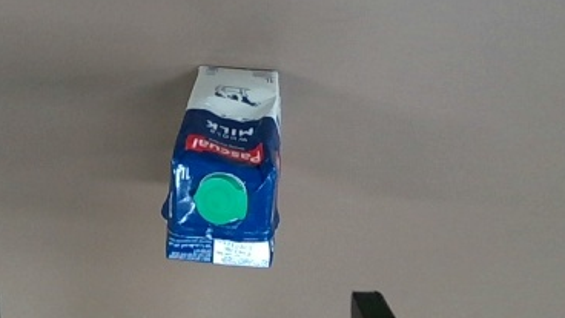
<question>How far back from the lens is the milk at (224, 171)?</question>
<answer>Around 15.3 inches</answer>
<question>Check whether the milk at (224, 171) measures more than 2 inches from side to side. (Y/N)</question>
<answer>Y</answer>
